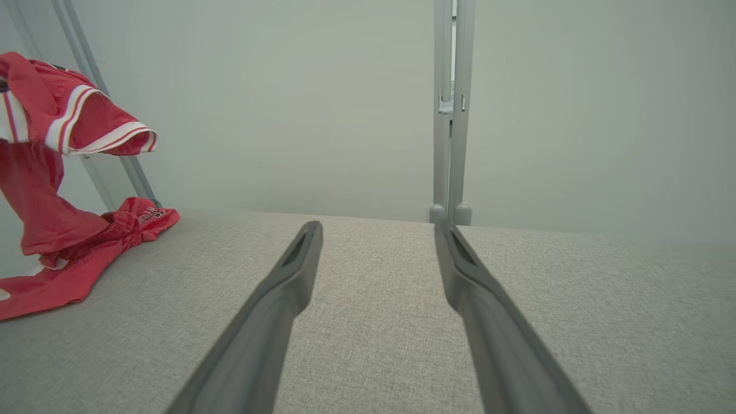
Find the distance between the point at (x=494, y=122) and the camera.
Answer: About 22.6 in
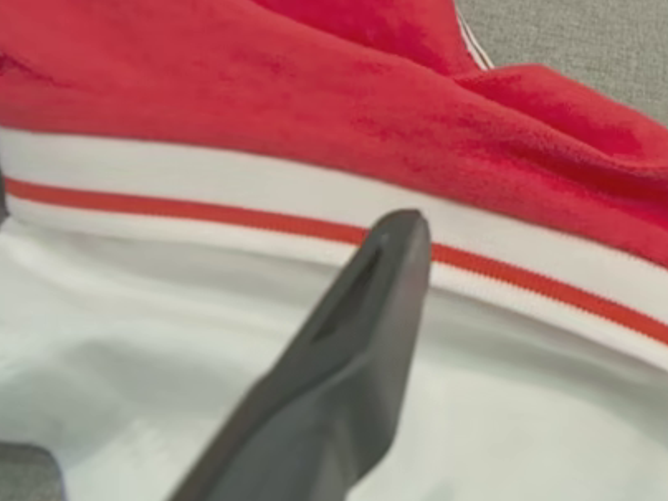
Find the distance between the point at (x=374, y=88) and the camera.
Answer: About 6.0 in
